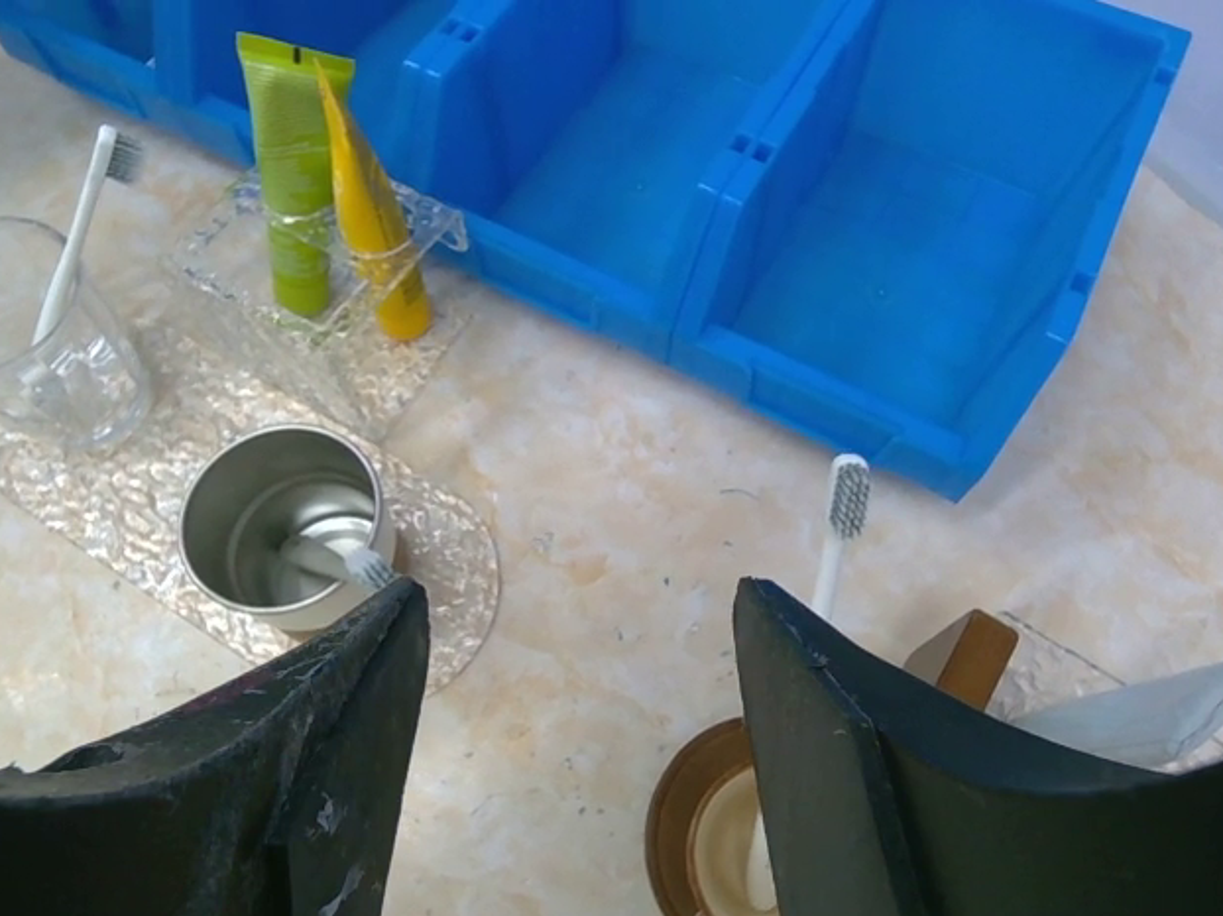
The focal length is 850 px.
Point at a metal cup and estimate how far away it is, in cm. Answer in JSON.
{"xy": [291, 482], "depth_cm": 36.9}
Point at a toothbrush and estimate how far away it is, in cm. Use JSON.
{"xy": [848, 476], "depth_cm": 23.1}
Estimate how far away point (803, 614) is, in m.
0.121
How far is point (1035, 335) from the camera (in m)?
0.346
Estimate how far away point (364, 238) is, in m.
0.378
